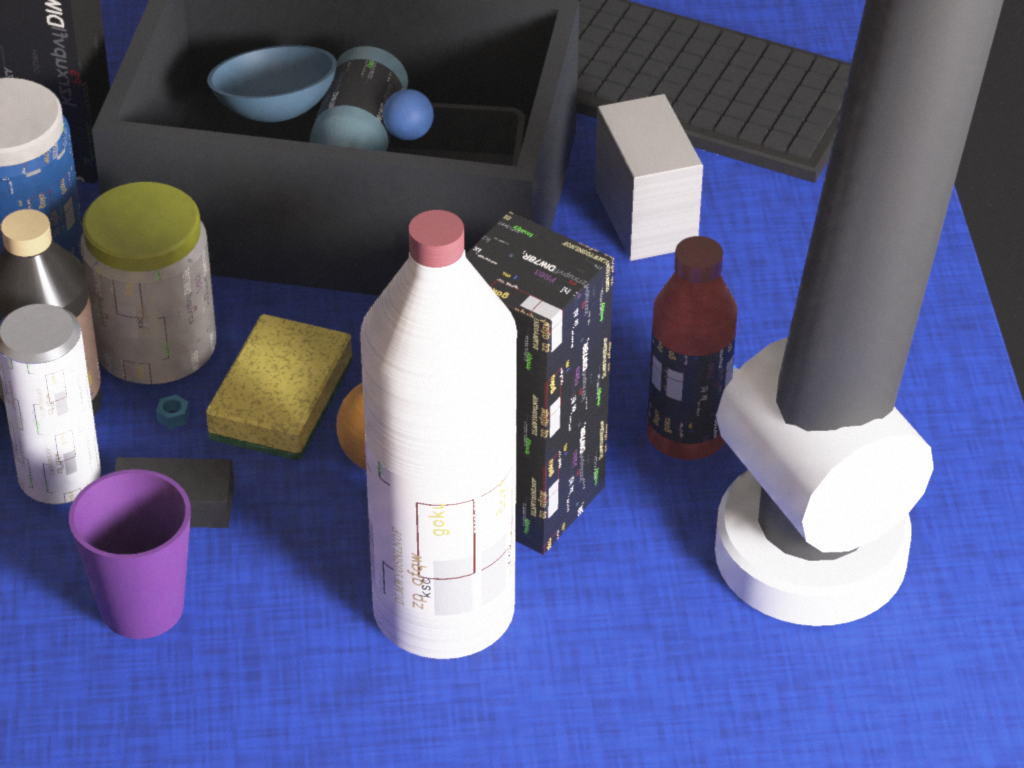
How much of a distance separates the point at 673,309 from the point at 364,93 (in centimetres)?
31.9

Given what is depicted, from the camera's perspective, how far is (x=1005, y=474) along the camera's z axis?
1841 millimetres

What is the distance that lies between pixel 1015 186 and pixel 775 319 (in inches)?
51.57

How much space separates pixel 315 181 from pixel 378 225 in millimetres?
53

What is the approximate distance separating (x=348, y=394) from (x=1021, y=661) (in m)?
0.457

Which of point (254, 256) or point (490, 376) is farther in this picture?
point (254, 256)

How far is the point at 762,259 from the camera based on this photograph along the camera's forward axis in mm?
1990

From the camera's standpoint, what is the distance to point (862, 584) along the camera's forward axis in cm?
172.9

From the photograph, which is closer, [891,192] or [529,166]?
[891,192]

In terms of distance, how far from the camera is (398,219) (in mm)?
1909

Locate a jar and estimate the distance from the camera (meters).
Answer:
(148, 282), 1.826 meters

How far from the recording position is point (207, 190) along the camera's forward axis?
1.920 m

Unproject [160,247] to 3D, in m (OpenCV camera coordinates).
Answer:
(-0.226, -0.088, 1.820)

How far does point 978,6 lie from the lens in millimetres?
1473

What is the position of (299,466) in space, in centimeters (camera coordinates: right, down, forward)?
(-13.9, 5.4, 184.4)

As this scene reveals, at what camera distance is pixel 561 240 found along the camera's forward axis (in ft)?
5.582

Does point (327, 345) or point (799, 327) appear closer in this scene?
point (799, 327)

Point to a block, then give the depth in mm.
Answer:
(647,175), 1937 mm

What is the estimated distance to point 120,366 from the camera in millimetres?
1885
